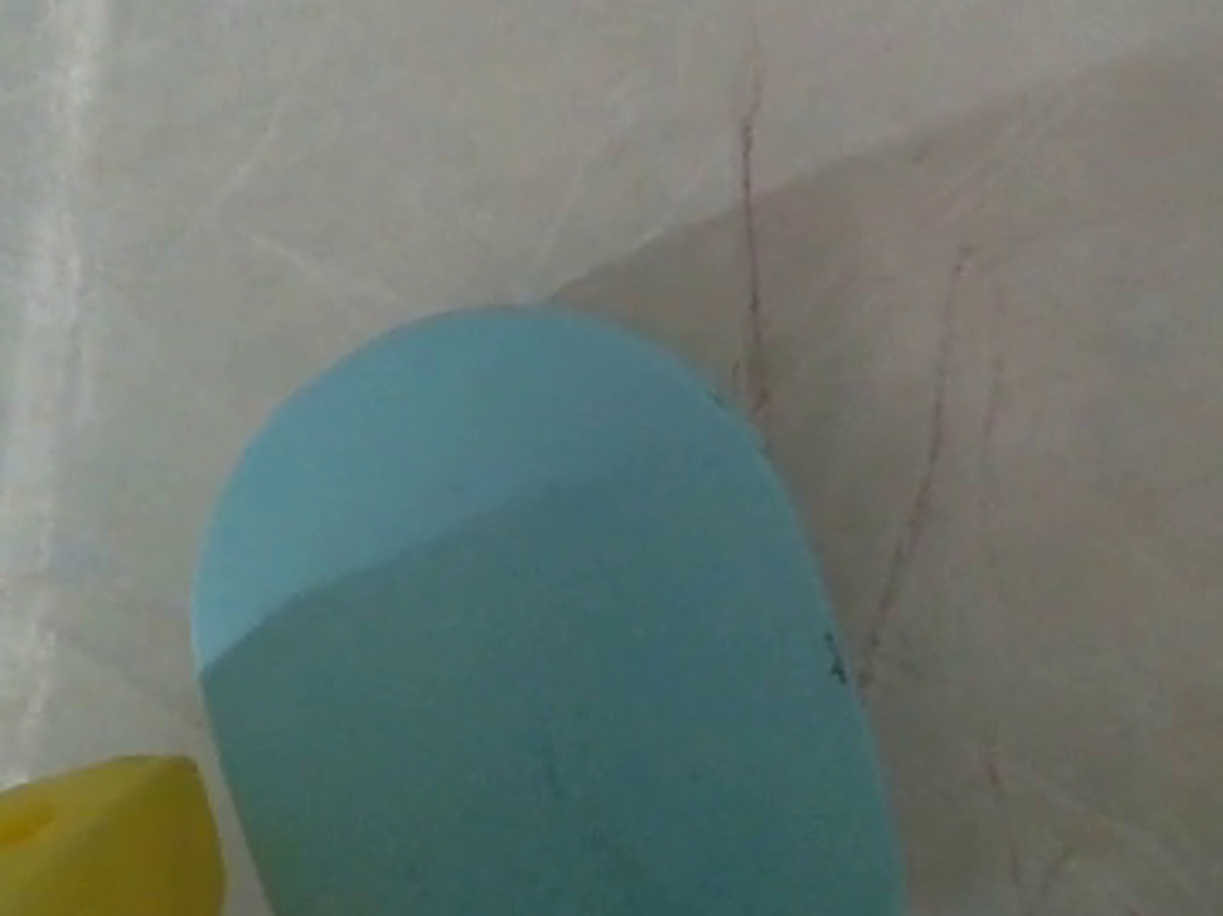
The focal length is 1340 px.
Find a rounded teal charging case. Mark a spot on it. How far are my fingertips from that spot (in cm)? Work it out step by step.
Where the fingertips would meet: at (741, 829), depth ≈ 9.3 cm
Rounded teal charging case: at (550, 764), depth ≈ 8.6 cm
Forward = object depth - fingertip depth = 8.6 - 9.3 = -0.7 cm
Right of the fingertips ≈ -1.2 cm
Down from the fingertips ≈ -0.7 cm
Total distance = √(forward² + right² + down²) = √((-0.7)² + (-1.2)² + (-0.7)²) = 1.6 cm
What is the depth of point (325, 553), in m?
0.09
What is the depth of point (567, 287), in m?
0.11
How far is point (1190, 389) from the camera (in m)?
0.11
